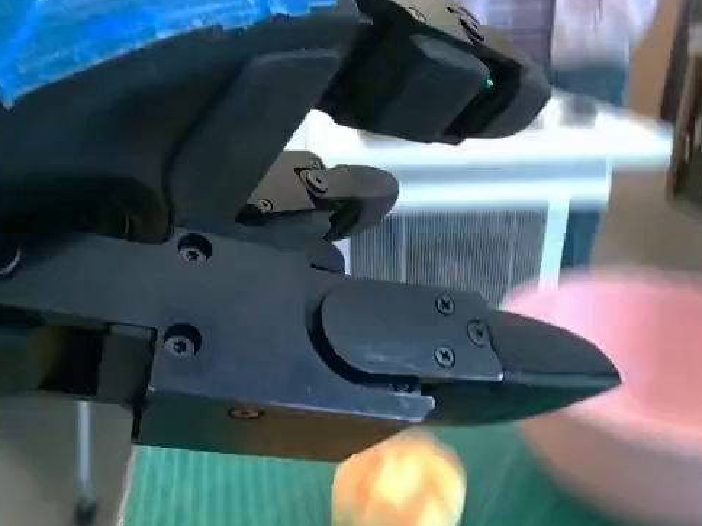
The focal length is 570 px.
How much greater is the camera distance to the spot at pixel 511,277 than to the spot at pixel 518,471, in inches? No need to be exact. Answer in JSON.
=> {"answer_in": 30}
In this picture, how far from the camera is the spot at pixel 686,403, in inches? No need to be exact. Answer in JSON.
=> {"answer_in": 16}
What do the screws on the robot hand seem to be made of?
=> Metal
The spot at pixel 562,186 vs the spot at 398,497: is the first one nearer the camera? Answer in JSON.
=> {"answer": false}
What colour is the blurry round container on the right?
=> Pink
How far into the scene is the spot at pixel 161,470, counting from the camera, in inches? No need to be exact. Answer in JSON.
=> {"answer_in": 15}
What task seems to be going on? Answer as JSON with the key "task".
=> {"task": "a robot hand reaching near a small object on a table"}
